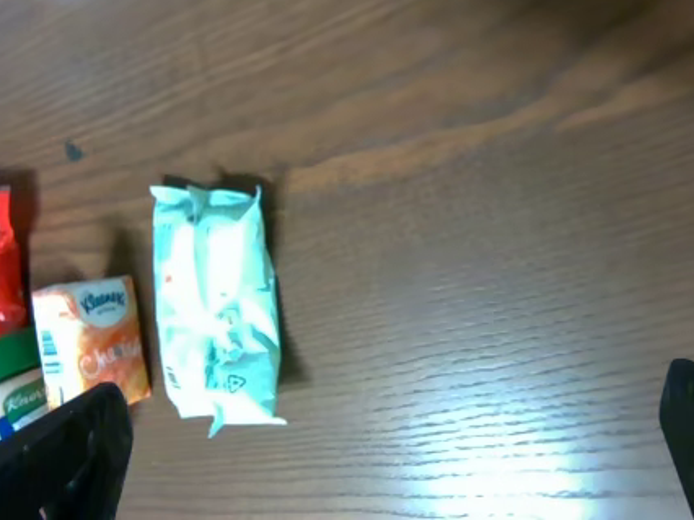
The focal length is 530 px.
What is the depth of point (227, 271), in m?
0.26
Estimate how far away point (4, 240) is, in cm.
33.0
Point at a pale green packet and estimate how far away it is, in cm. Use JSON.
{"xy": [214, 269], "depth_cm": 26.5}
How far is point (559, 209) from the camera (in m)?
0.23
